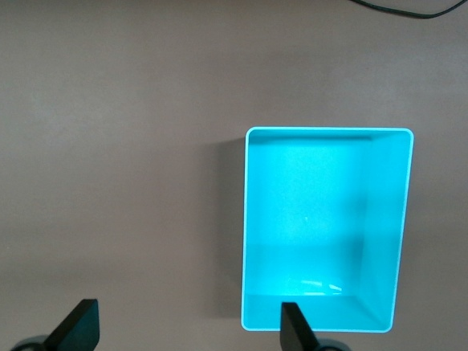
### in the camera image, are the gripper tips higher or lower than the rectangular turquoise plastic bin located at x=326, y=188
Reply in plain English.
The gripper tips are lower in the camera image.

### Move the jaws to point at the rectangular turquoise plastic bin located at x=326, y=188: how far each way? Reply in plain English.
You point straight at the rectangular turquoise plastic bin located at x=326, y=188 after moving 22 centimeters to the right and 2 centimeters up.

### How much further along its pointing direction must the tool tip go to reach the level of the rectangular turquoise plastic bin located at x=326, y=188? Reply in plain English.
The approach depth from the fingertips to the rectangular turquoise plastic bin located at x=326, y=188 is about 39 centimeters.

